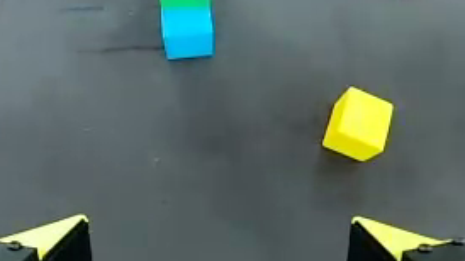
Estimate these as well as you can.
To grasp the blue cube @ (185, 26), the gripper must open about 3.1 cm.
